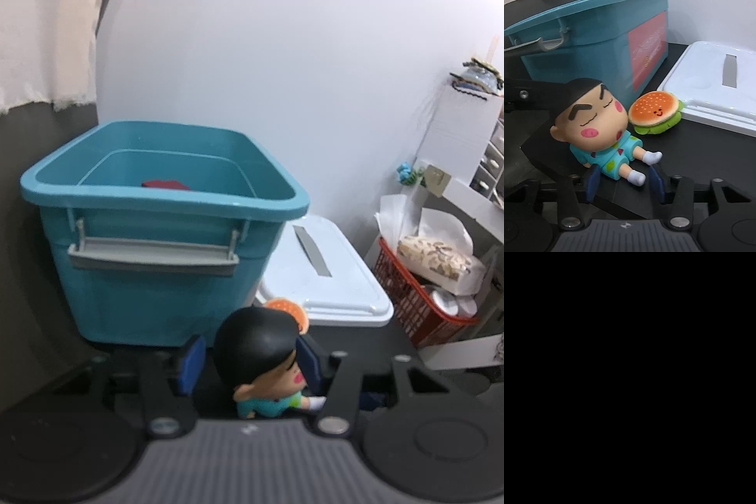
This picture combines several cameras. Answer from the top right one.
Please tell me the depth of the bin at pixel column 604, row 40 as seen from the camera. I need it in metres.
About 0.168 m.
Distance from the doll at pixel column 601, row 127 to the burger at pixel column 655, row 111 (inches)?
Roughly 2.9 in in a straight line.
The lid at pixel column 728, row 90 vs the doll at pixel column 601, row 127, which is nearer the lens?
The doll is closest.
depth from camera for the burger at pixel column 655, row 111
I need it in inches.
That's 7.8 in.
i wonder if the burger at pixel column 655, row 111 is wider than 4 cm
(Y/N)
Y
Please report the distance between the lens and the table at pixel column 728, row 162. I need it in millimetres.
Roughly 169 mm from the viewpoint.
